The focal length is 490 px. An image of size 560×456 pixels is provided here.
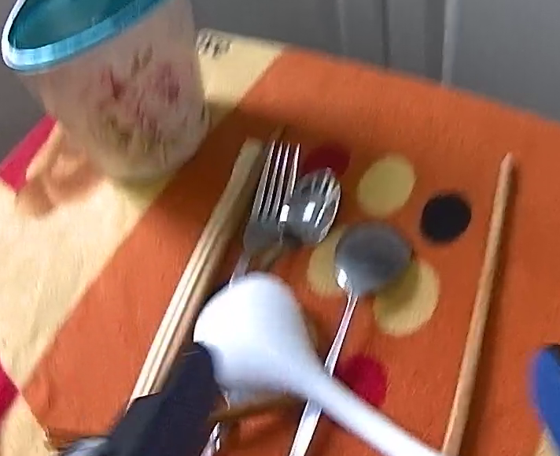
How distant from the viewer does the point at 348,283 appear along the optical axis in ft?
0.768

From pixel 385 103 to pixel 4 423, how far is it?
0.317 meters

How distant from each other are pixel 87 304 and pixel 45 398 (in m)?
0.062

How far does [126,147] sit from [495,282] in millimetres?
225

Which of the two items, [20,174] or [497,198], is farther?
[20,174]

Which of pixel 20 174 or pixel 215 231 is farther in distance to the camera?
pixel 20 174

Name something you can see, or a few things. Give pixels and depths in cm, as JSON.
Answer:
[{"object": "fork", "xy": [267, 207], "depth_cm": 28.0}, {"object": "white spoon", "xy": [267, 334], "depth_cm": 21.4}]

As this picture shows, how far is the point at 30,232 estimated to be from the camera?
0.316 meters

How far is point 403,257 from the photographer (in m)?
0.242

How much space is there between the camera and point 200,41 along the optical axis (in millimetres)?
410

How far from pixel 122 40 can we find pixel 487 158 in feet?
0.717

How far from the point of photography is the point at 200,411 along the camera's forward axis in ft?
0.318

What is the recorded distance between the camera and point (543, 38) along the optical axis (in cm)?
48.2

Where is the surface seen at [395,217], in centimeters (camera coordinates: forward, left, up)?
(26.0, -6.3, 0.6)

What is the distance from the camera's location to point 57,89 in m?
0.240

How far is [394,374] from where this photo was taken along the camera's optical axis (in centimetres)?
21.1

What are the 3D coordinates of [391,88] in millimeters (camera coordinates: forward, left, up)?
(323, -76, 98)

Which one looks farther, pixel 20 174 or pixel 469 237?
pixel 20 174
